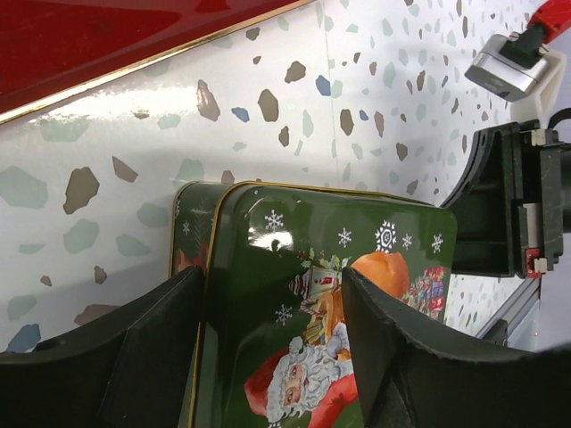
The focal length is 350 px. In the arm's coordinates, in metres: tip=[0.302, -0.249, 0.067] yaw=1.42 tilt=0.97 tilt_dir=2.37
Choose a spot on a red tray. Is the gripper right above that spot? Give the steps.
Red tray: at (64, 48)
Spot straight below the gripper: (272, 274)
Error right in the image: about -0.064 m
Error up in the image: about 0.091 m
Image right, in the arm's axes = (cos(yaw), sin(yaw)) = (cos(1.42), sin(1.42)) = (0.150, 0.989)
Image up, in the arm's axes = (-sin(yaw), cos(yaw)) = (-0.989, 0.150)
Move = error right * image right + error up * image up = -0.064 * (0.150, 0.989) + 0.091 * (-0.989, 0.150) = (-0.100, -0.050) m
Target = tip + move = (0.302, -0.249) + (-0.100, -0.050) = (0.202, -0.299) m
Distance to move = sqrt((-0.100)^2 + (-0.050)^2) = 0.112 m
Lined up (within 0.02 m)? 0.112 >= 0.02, so no
